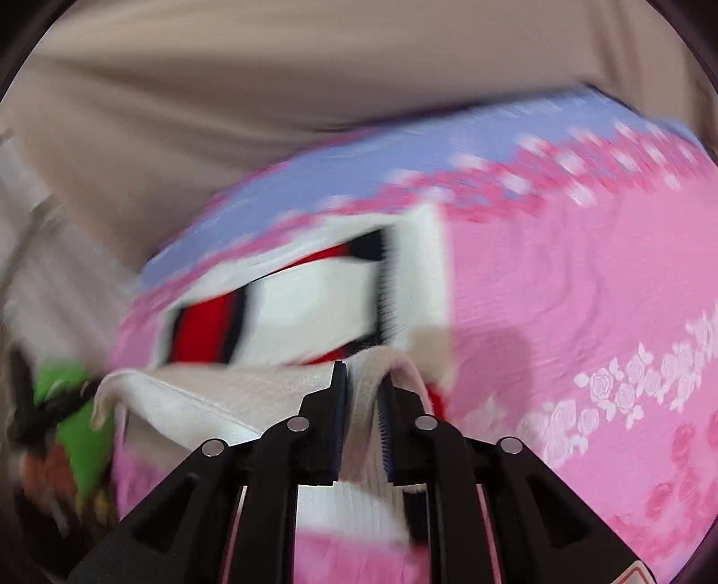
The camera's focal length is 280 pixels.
Q1. Using depth, how far is the point at 392,454 from the point at 339,208 in meters?
A1. Roughly 0.356 m.

Q2. The point at 325,351 vs the point at 447,345, which is nearer the lens?
A2. The point at 447,345, I think.

Q3. Which sits in front relative to the camera, the point at 392,454 or the point at 566,307?
A3. The point at 392,454.

Q4. Is the point at 175,236 farther from the camera than the point at 443,150? Yes or no?
A4. yes

Q5. In this picture, how far from the camera is the point at 339,208 in meters?
A5. 0.376 m or so.

Q6. Any idea how far the point at 447,345 is from the point at 175,236 in meters?
A6. About 0.851 m, straight-line.

